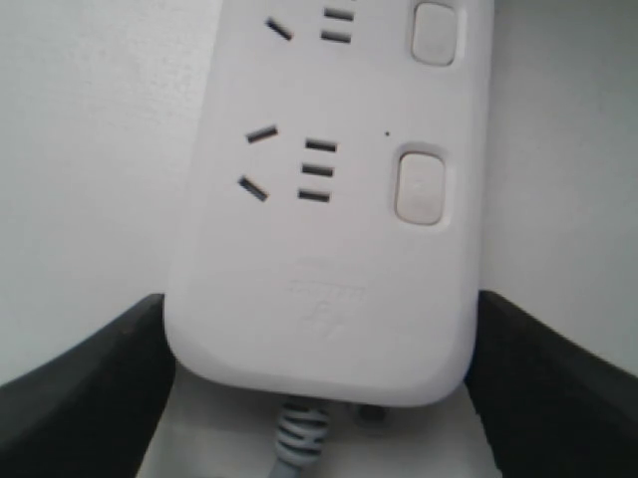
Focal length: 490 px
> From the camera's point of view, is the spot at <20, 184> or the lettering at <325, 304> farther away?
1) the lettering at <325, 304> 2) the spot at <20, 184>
2) the spot at <20, 184>
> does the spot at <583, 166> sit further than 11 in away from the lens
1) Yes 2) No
2) No
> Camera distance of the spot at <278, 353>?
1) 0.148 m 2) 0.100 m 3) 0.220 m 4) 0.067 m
2) 0.100 m
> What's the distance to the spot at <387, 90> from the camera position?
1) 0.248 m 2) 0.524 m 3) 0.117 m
3) 0.117 m
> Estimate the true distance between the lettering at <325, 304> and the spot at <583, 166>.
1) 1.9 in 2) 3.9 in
2) 3.9 in
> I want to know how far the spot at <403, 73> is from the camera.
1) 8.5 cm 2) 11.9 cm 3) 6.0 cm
2) 11.9 cm
